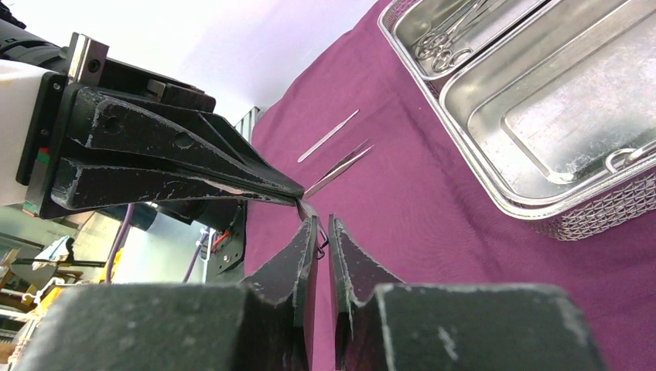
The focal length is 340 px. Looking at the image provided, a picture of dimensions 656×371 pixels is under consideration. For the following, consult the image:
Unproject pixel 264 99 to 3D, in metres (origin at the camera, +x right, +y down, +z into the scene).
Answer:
(-0.145, -0.203, 0.777)

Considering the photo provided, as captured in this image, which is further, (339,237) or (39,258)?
(39,258)

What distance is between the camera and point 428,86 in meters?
0.31

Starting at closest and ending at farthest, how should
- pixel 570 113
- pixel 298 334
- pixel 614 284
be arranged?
1. pixel 298 334
2. pixel 614 284
3. pixel 570 113

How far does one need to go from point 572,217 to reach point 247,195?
18.5cm

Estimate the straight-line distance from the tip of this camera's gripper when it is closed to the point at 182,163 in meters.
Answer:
0.08

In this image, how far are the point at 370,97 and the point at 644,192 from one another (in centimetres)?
33.9

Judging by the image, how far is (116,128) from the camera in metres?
0.14

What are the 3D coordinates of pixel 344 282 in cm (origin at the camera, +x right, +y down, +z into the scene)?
(0.4, 2.3, 7.9)

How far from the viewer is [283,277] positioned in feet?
0.27

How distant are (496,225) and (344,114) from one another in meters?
0.29

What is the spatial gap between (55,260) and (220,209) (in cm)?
392.3

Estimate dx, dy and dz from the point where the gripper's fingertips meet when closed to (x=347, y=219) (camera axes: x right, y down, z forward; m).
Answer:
(0.026, 0.021, 0.239)

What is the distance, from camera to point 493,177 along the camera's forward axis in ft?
0.74

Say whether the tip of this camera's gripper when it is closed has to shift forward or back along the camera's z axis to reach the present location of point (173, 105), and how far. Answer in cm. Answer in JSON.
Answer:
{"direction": "forward", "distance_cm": 3.7}

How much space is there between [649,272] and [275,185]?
224mm

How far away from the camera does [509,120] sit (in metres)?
0.30

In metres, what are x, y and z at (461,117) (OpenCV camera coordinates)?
(0.129, -0.066, 0.319)

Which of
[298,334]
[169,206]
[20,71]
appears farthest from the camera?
[169,206]

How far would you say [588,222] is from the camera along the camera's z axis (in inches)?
7.82

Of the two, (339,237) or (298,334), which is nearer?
(298,334)

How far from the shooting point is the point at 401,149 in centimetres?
38.1

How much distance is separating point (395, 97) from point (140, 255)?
2.416 ft

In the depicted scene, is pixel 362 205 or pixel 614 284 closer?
pixel 614 284

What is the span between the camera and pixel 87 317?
32 millimetres

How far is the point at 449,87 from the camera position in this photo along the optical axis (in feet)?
1.01

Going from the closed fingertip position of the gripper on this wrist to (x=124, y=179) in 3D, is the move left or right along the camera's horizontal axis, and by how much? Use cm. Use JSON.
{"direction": "left", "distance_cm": 9.1}
